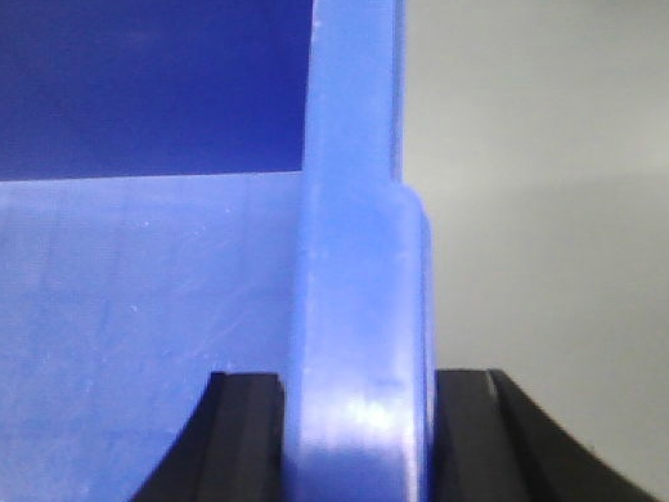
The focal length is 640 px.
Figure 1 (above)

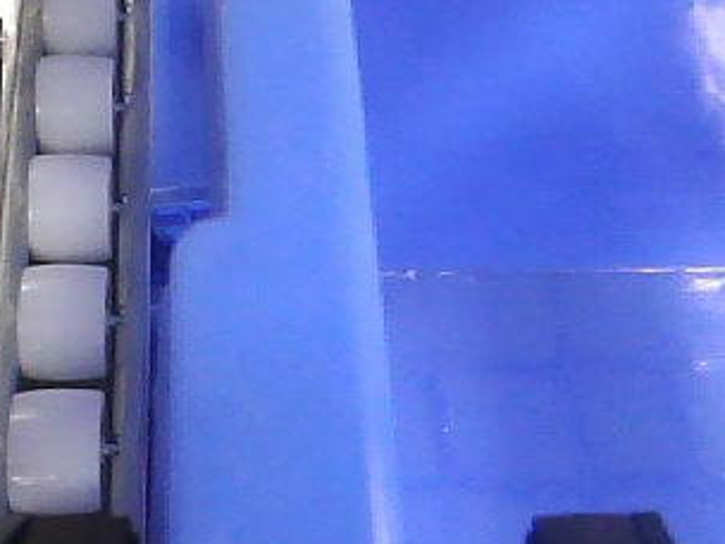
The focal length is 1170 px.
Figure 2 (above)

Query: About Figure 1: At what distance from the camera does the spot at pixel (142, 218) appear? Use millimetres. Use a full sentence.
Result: The spot at pixel (142, 218) appears at a camera distance of 313 mm.
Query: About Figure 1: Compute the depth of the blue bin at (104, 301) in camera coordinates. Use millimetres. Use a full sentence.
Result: Relative to the camera, the blue bin at (104, 301) sits at a depth of 302 mm.
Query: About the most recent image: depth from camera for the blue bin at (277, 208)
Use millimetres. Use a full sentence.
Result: In camera coordinates, the blue bin at (277, 208) has a depth of 117 mm.
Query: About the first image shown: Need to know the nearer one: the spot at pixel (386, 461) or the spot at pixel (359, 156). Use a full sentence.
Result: Comparing how far the spot at pixel (386, 461) and the spot at pixel (359, 156) are from the camera, the nearer is the spot at pixel (386, 461).
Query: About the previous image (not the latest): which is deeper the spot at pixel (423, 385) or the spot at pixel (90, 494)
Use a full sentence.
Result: Looking at the spot at pixel (423, 385) and the spot at pixel (90, 494), the one further back is the spot at pixel (90, 494).
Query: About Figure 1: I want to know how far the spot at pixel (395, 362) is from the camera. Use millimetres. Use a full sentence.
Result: The spot at pixel (395, 362) lies at roughly 96 mm from the camera.
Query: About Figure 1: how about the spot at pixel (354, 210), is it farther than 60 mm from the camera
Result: Yes.
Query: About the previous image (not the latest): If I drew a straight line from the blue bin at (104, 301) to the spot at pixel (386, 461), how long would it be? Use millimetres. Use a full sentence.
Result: The vector from the blue bin at (104, 301) to the spot at pixel (386, 461) has a length of 239 mm.
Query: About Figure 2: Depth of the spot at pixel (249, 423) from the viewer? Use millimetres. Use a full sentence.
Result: Relative to the camera, the spot at pixel (249, 423) sits at a depth of 103 mm.
